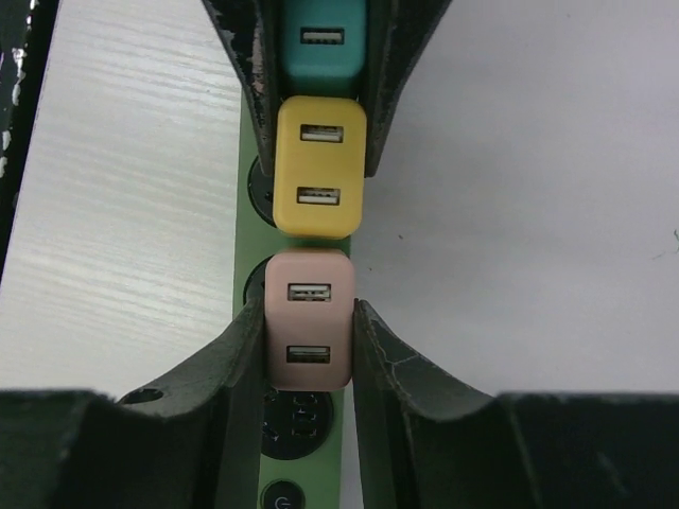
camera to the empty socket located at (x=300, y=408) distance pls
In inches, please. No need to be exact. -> 7
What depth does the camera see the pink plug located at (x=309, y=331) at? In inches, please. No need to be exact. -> 5
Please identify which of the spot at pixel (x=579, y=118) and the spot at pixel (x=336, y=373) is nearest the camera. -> spot at pixel (x=336, y=373)
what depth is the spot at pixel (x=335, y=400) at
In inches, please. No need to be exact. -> 7
